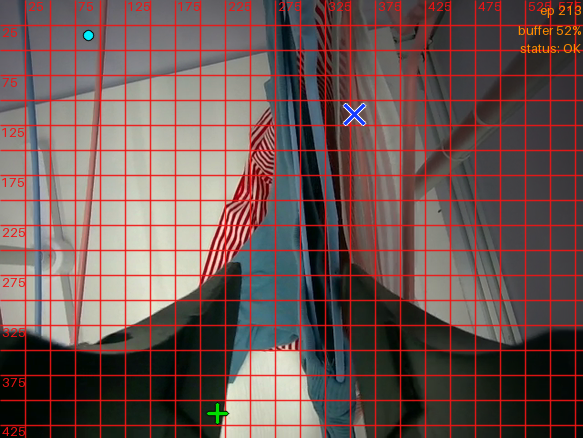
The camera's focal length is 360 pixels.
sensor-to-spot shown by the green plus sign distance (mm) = 103
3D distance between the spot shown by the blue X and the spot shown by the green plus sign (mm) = 186
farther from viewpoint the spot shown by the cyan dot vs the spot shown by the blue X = spot shown by the cyan dot
